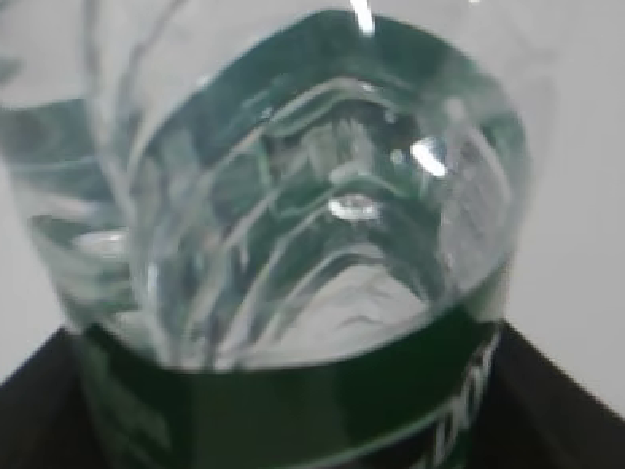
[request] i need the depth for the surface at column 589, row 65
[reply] 0.328m
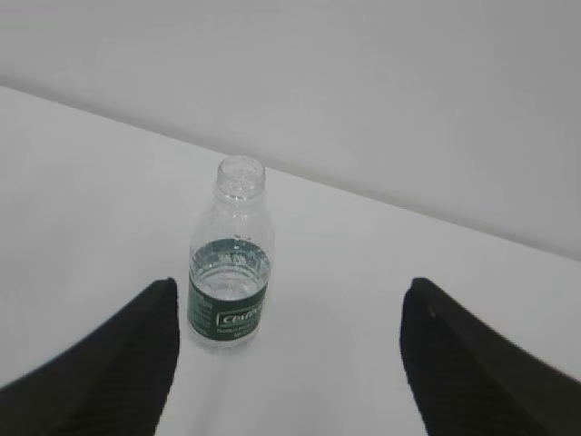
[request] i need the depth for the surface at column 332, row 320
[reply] 0.408m
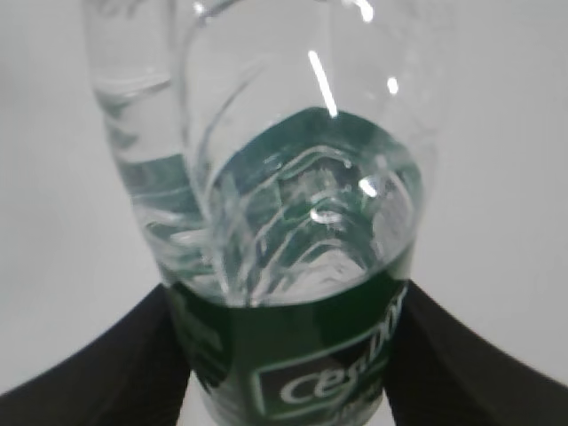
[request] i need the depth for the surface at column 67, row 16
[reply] 0.275m
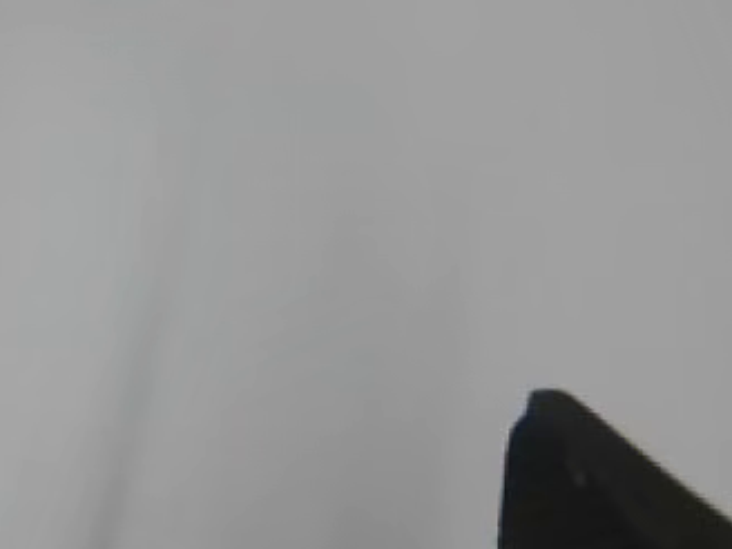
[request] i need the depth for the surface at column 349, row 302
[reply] 0.386m
